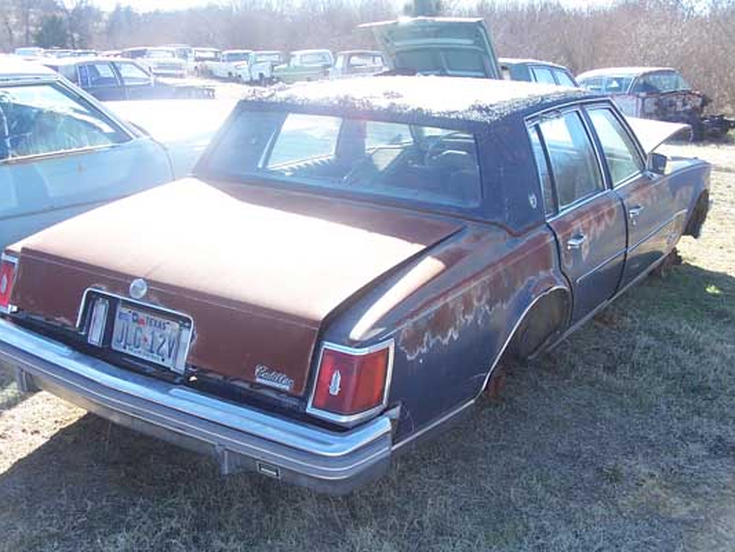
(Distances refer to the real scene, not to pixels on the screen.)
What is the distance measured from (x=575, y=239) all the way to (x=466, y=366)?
109 cm

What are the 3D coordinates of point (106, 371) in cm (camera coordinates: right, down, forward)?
(-95, 35, 259)

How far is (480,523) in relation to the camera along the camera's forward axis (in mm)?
2697

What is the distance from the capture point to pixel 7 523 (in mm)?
2624

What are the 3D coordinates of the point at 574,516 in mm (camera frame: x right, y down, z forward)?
(800, 931, 2747)

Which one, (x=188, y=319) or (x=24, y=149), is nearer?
(x=188, y=319)

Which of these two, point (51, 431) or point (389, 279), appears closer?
point (389, 279)

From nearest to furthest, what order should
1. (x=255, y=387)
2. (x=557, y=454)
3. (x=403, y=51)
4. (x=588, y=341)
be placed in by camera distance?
(x=255, y=387) → (x=557, y=454) → (x=588, y=341) → (x=403, y=51)

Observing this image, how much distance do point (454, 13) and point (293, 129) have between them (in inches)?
1198

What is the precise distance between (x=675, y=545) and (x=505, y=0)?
35086mm

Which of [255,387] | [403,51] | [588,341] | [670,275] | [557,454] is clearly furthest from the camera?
[403,51]

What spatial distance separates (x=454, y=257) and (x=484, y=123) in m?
0.78

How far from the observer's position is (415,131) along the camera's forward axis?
3449mm

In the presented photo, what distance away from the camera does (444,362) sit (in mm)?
2547

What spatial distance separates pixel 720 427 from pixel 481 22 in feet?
13.8

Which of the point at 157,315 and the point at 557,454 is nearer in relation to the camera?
the point at 157,315

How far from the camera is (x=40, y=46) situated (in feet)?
145

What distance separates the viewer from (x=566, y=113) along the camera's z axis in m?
3.70

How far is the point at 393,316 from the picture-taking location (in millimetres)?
2340

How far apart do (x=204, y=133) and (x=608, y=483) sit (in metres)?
4.27

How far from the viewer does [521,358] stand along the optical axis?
3.30m

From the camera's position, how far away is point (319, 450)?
86.3 inches

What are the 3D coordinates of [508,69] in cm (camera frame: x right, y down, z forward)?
(228, -334, 1152)
